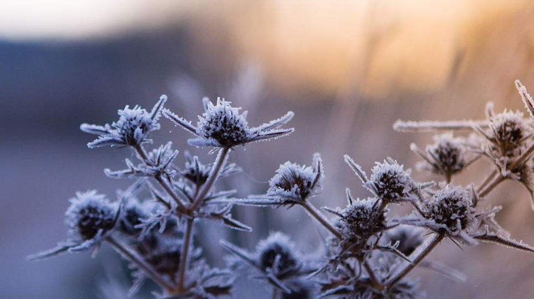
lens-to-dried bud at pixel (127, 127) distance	8.6 inches
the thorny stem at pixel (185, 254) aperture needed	0.1 inches
